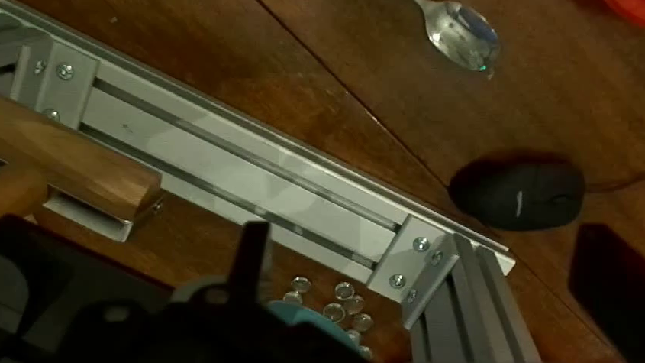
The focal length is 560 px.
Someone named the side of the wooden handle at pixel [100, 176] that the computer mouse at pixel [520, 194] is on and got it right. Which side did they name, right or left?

Right.

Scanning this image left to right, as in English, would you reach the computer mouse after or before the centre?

After.

